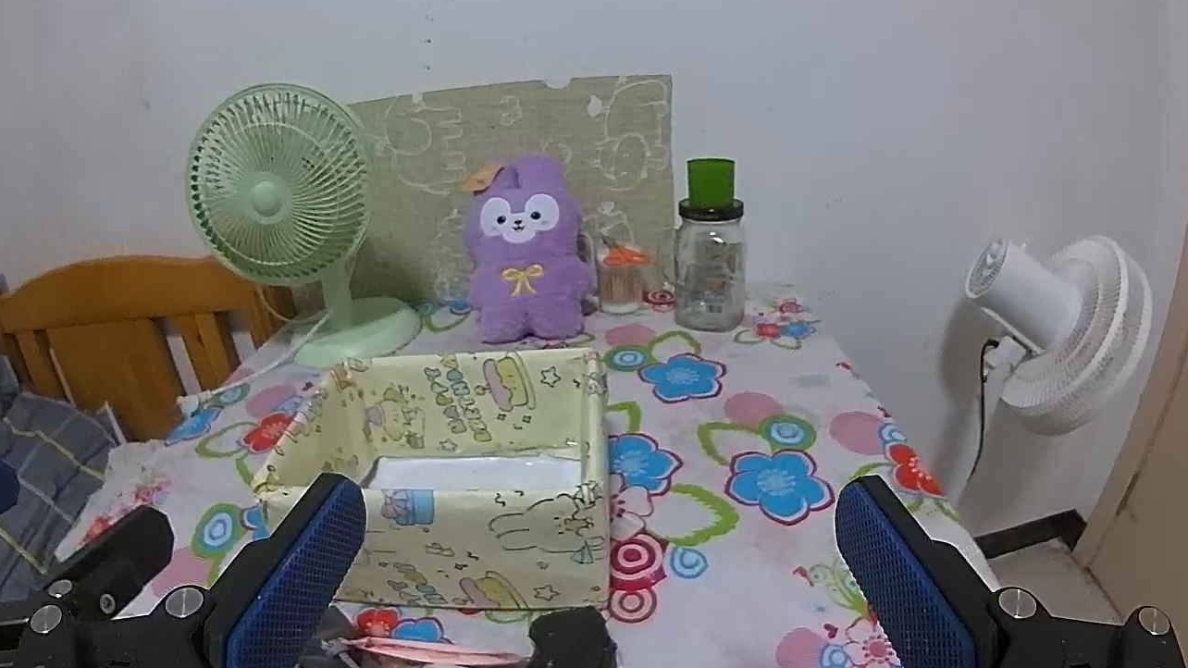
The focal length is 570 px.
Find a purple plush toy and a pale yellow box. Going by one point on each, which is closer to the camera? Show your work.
Purple plush toy: pixel (528, 287), depth ≈ 62.2 cm
Pale yellow box: pixel (508, 550), depth ≈ 27.4 cm
Compare the depths: 27.4 < 62.2
Answer: pale yellow box
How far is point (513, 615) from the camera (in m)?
0.30
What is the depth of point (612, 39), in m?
0.64
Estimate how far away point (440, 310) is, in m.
0.74
